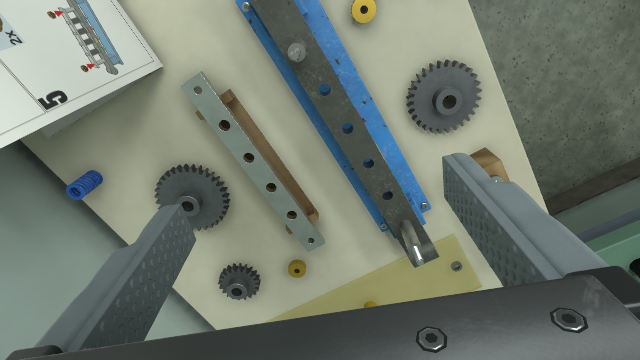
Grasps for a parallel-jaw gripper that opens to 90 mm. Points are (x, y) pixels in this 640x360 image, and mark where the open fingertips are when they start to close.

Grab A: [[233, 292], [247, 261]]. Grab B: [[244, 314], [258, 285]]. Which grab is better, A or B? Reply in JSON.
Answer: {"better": "A", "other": "finger_hits_object"}

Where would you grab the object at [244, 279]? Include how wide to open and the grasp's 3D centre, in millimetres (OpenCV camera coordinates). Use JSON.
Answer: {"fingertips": [[213, 273], [266, 285]], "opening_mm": 85, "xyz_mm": [-127, 158, 563]}

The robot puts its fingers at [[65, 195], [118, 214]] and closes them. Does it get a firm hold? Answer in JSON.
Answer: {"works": false, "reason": "misses"}

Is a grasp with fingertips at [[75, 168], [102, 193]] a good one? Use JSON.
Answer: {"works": true}

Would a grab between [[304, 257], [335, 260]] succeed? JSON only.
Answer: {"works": false, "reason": "finger_hits_object"}

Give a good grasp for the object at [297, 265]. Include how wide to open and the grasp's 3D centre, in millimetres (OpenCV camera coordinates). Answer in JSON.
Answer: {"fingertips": [[281, 264], [312, 266]], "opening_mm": 49, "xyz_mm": [-36, 134, 556]}

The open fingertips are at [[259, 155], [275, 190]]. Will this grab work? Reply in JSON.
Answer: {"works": false, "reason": "too_narrow"}

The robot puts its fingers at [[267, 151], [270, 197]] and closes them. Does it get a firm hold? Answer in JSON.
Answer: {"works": false, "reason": "too_narrow"}

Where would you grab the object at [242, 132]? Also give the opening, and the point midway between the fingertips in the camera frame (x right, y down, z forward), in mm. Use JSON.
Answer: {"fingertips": [[234, 162], [293, 173]], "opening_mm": 80, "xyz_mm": [-76, -16, 480]}

